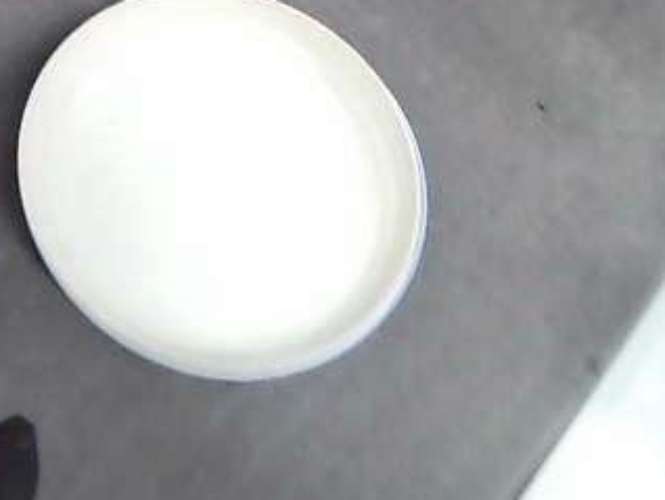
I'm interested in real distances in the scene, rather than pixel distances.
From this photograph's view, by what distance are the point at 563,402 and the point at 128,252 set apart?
250mm

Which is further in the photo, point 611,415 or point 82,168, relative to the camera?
point 611,415

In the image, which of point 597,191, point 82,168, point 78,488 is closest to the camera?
point 78,488

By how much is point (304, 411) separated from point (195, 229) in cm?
10.7

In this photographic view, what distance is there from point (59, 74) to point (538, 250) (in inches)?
11.00

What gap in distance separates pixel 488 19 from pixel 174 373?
29.1 centimetres

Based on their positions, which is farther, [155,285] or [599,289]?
[599,289]

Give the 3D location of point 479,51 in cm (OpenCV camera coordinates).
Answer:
(9.1, -12.3, 57.6)

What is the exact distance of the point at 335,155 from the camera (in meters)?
0.518

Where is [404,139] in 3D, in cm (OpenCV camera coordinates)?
(3.9, -6.1, 51.4)

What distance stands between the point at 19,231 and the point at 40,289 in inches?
1.20

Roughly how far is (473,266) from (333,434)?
126mm

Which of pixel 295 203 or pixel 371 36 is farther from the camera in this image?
pixel 371 36

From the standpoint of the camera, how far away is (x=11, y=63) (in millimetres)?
489

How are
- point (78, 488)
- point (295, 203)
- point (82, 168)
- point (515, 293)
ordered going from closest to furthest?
point (78, 488) < point (82, 168) < point (295, 203) < point (515, 293)

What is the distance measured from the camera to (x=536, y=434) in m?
0.519

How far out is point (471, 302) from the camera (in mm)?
529

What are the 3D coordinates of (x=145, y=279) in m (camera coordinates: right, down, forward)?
(-0.091, 0.014, 0.473)

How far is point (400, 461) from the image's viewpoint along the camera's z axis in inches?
19.39

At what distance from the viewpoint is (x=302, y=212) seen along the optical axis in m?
0.504

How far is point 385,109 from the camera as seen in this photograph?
51.8 cm

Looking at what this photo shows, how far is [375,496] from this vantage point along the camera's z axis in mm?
484

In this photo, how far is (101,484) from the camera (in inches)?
17.60
